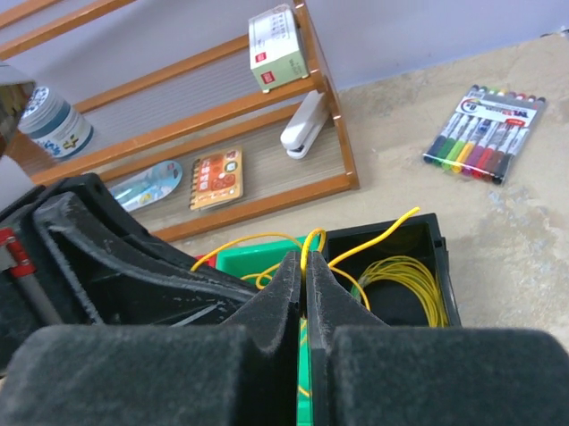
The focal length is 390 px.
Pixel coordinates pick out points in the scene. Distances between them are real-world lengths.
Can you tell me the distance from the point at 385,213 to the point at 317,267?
0.381m

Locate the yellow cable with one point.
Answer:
(418,284)

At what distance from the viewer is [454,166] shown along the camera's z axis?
47.1 cm

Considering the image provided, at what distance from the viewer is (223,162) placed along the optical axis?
60.3cm

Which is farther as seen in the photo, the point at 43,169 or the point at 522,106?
the point at 43,169

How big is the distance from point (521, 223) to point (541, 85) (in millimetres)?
214

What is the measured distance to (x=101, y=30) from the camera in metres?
0.552

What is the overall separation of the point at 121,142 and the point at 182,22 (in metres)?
0.189

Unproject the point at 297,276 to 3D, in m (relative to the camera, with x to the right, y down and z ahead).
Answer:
(0.004, 0.018, 0.112)

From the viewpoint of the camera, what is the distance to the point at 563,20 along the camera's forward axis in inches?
20.81

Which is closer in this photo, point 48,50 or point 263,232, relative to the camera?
point 263,232

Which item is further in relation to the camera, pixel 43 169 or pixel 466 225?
pixel 43 169

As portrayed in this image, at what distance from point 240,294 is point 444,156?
37.5 cm

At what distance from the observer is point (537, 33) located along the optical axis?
54.4 cm

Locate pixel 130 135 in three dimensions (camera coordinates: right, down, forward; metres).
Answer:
(-0.200, -0.101, 0.518)

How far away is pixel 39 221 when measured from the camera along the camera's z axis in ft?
0.511

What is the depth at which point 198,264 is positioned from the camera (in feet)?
0.677

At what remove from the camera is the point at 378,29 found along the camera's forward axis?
0.555m
